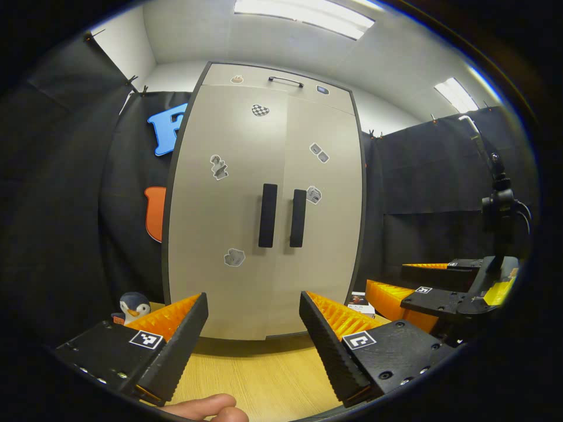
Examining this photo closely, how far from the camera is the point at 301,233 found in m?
0.40

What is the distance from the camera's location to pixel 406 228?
1.04 meters

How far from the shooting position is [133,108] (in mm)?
646

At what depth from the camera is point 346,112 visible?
1.619 ft

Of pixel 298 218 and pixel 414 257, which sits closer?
pixel 298 218

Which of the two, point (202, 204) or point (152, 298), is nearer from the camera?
point (202, 204)

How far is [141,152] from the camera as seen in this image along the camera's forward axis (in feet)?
2.28

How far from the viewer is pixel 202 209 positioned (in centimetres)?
35.6

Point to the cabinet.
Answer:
(261, 234)

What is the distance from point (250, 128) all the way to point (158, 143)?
687mm

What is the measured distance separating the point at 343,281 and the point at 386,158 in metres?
1.10

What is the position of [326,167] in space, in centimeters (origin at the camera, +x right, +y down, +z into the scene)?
(11.6, -12.4, 45.0)

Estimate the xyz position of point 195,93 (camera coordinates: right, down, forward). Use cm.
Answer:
(-21.0, -35.1, 35.6)

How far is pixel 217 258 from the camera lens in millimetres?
362

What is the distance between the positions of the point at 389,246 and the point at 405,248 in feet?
0.40

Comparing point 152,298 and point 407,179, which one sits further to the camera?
point 407,179

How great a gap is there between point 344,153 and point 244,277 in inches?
17.16

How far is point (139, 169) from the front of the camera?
0.69 meters
